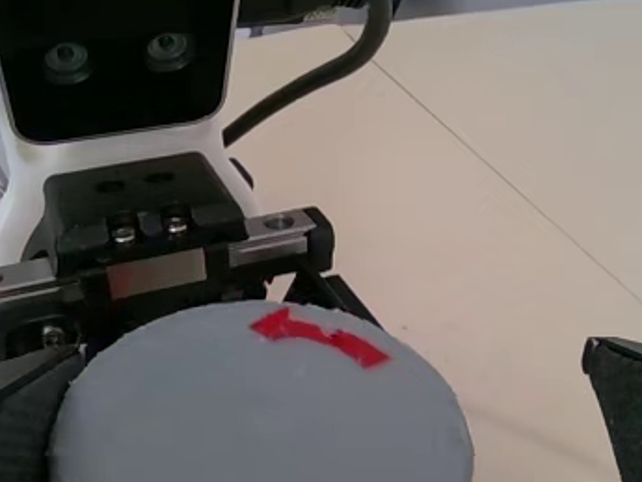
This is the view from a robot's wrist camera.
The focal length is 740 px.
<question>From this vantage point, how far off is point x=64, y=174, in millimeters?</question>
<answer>Point x=64, y=174 sits about 149 mm away.</answer>
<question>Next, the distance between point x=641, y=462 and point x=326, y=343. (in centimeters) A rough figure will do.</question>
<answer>Roughly 4 cm.</answer>
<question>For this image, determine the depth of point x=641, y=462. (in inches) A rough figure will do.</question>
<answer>Approximately 3 in.</answer>
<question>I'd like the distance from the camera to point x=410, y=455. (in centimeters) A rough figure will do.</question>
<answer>8 cm or so.</answer>
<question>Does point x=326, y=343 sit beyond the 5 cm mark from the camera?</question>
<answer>yep</answer>
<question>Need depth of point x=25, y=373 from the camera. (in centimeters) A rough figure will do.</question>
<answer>Depth: 8 cm.</answer>
